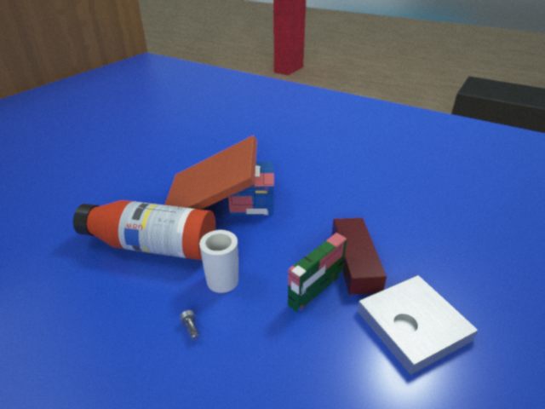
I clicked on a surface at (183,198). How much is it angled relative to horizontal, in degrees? roughly 28°
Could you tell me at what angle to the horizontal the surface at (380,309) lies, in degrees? roughly 0°
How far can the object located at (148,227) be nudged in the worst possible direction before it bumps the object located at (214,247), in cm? roughly 0.9 cm
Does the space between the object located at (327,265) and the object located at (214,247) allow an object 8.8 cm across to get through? no
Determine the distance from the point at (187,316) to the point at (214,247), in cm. roughly 6.1 cm
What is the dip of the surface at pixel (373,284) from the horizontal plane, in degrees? roughly 90°
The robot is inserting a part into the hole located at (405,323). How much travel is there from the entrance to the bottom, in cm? roughly 0.6 cm
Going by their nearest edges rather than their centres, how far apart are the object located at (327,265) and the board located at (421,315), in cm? roughly 3.2 cm
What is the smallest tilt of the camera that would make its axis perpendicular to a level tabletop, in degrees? roughly 54°
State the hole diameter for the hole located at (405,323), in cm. roughly 1.8 cm
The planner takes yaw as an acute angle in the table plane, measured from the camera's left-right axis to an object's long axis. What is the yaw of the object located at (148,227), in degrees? roughly 12°
